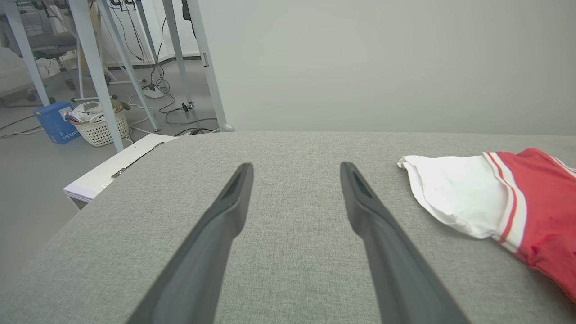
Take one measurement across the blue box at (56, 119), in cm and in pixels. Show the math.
Actual size ≈ 22.3 cm
Endpoints: (51, 104), (66, 143)
Size in pixels = √((66 − 51)² + (143 − 104)²) = 42 px
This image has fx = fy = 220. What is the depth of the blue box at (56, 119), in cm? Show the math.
Distance from the camera = focal length × actual size ÷ size in pixels = 220 × 22.3 ÷ 42 = 116.8 cm
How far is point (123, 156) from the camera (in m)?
0.709
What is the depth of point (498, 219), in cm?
19.9
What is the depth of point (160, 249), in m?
0.209
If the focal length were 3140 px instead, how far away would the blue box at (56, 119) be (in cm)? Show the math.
Distance from the camera = focal length × actual size ÷ size in pixels = 3140 × 22.3 ÷ 42 = 1667.2 cm
